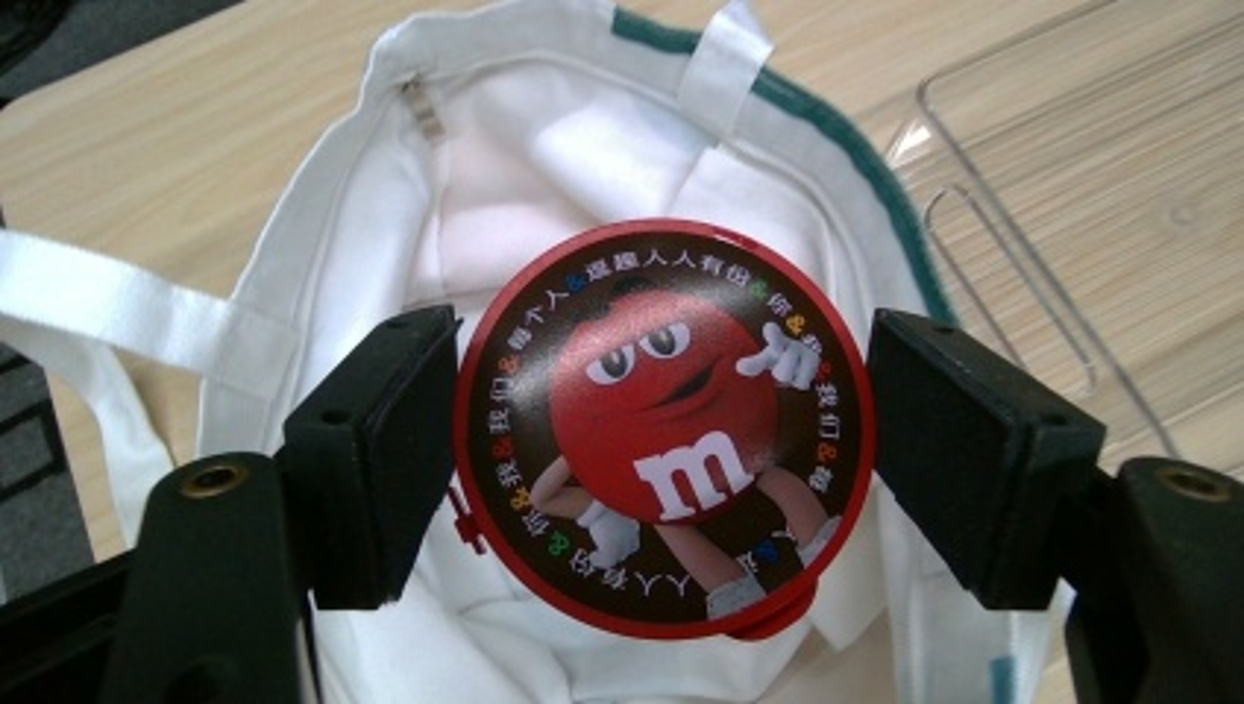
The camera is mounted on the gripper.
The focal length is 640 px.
Q1. So which is further, the white cloth bag near 555,118 or the round red candy tin near 661,412?
(A) the round red candy tin
(B) the white cloth bag
A1. (B) the white cloth bag

Q2. Any idea how wide the round red candy tin near 661,412 is?
(A) 0.175 meters
(B) 0.103 meters
(C) 0.060 meters
(D) 0.035 meters
A2. (C) 0.060 meters

